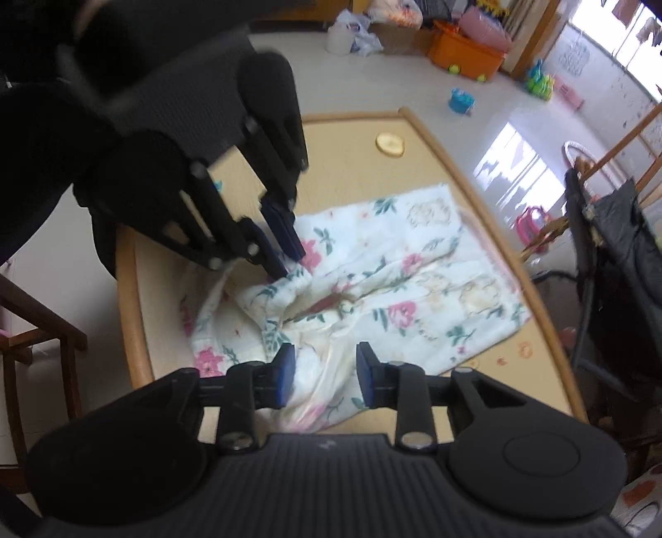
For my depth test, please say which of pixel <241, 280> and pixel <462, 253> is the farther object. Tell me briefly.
That would be pixel <462, 253>.
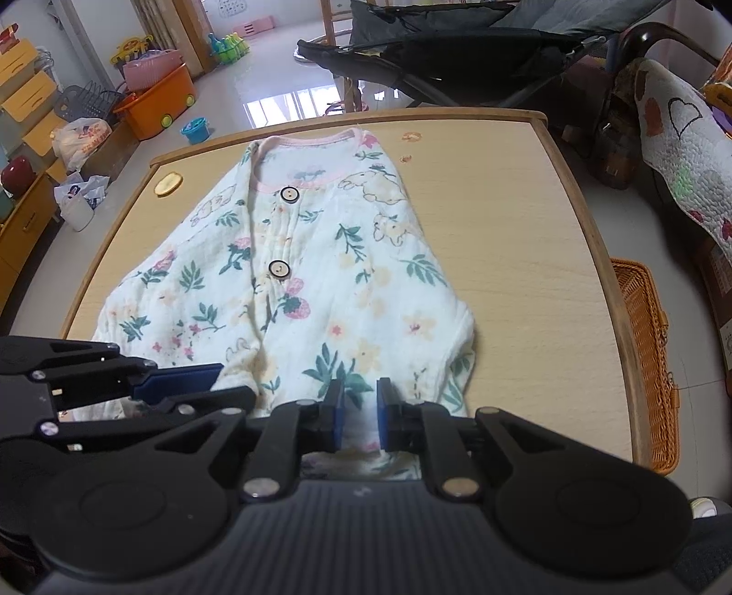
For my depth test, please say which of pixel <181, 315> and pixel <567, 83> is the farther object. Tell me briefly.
That would be pixel <567, 83>.
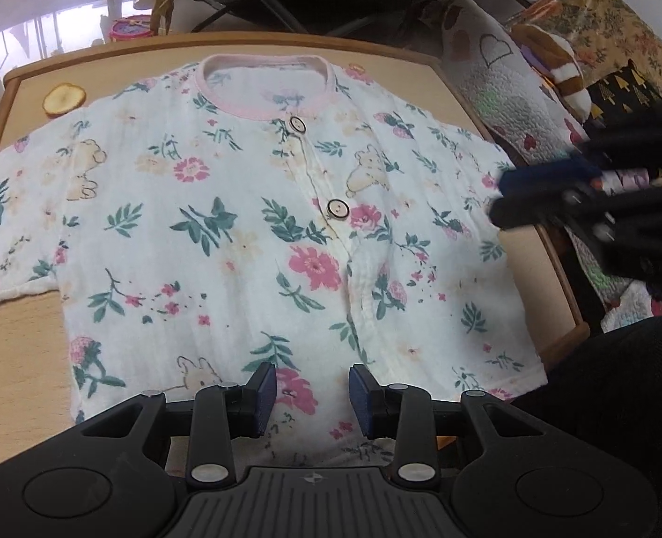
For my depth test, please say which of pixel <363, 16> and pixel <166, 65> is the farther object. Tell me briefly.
That would be pixel <363, 16>.
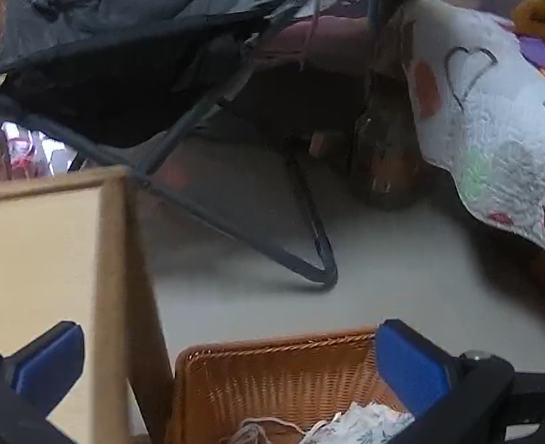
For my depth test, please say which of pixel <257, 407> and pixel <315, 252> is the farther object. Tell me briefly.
That would be pixel <315, 252>.
